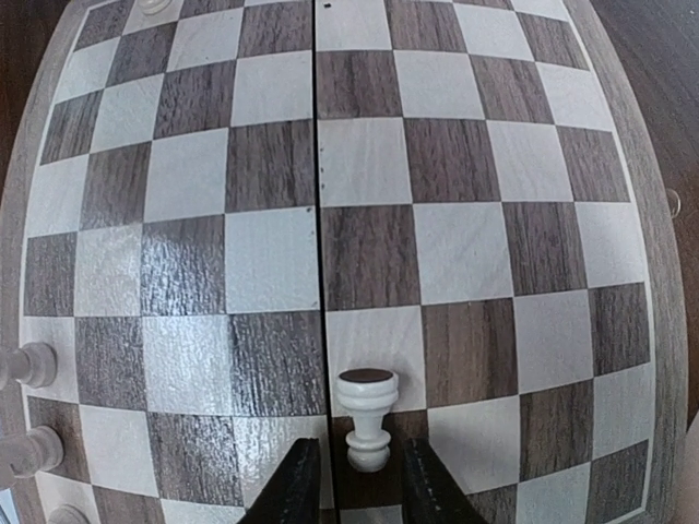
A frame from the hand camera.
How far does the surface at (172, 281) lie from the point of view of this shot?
Approx. 10.5 centimeters.
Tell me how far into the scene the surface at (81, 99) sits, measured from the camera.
Approx. 11.7 centimeters.
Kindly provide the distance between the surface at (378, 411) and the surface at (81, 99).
Approx. 16.3 centimeters.
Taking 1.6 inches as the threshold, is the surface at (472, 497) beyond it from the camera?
Yes.
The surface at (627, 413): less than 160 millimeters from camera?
Yes.
